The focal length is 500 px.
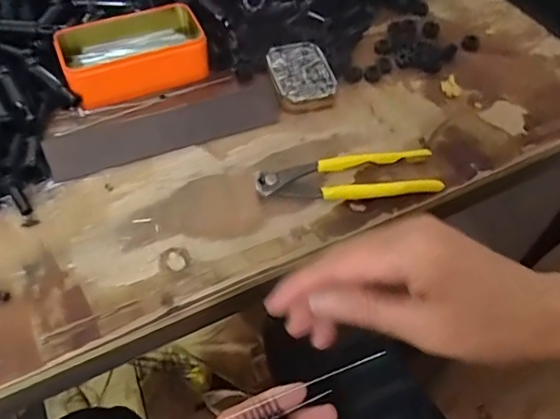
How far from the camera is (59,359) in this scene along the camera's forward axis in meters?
0.364

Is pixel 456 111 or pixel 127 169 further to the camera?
pixel 456 111

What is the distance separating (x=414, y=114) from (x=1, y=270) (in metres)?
0.403

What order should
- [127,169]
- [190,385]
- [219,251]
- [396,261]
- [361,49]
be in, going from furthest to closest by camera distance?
[190,385], [361,49], [127,169], [219,251], [396,261]

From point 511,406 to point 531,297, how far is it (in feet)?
1.672

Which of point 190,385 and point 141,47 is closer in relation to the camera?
point 141,47

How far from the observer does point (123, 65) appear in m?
0.506

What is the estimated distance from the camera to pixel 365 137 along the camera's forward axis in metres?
0.496

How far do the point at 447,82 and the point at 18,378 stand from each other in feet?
1.580

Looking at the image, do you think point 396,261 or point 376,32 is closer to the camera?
point 396,261

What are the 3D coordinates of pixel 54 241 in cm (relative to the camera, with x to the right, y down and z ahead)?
(-18.7, 2.7, 41.8)

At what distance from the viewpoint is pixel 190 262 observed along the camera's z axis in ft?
1.347

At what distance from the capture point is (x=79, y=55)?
1.736 ft

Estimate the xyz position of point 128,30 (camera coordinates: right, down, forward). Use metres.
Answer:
(-0.162, -0.192, 0.539)

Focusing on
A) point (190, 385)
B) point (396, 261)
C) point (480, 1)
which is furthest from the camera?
point (190, 385)

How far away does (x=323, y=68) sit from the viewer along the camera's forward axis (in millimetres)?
523

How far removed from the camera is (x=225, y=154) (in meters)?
0.476

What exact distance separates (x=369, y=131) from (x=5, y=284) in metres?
0.350

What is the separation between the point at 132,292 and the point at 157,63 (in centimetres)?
24.6

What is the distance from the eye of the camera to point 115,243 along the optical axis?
420 millimetres

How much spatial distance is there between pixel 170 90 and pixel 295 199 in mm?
190

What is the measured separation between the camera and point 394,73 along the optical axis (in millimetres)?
549

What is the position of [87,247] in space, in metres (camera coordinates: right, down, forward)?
(-0.159, 0.031, 0.416)
